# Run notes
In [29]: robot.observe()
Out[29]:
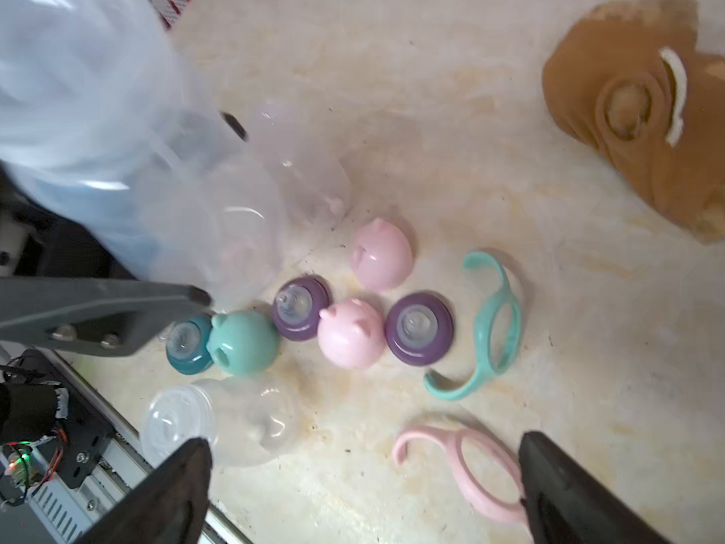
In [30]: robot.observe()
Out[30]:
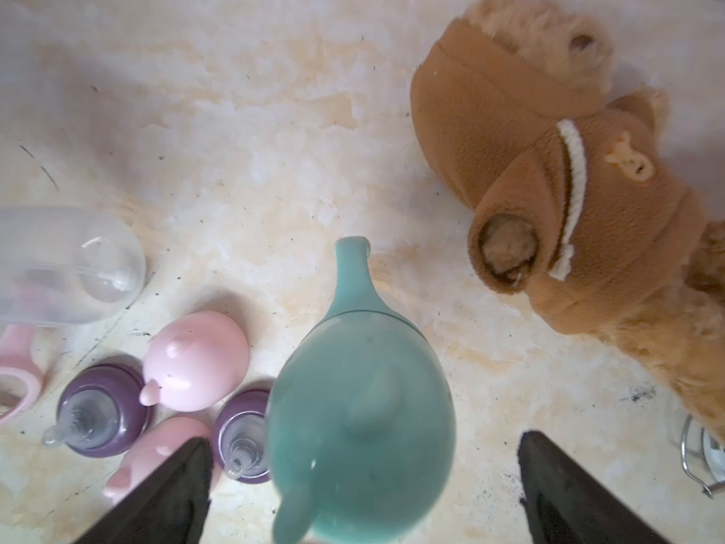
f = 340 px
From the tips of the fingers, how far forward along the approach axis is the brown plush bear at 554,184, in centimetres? 12 cm.
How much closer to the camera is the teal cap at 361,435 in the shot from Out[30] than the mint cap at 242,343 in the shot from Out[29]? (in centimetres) 25 cm.
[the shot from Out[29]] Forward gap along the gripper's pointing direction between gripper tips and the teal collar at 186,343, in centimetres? 25 cm.
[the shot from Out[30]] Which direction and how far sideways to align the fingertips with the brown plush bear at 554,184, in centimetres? Right: 10 cm.
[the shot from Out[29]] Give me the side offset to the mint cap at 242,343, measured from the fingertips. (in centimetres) Left: 12 cm.
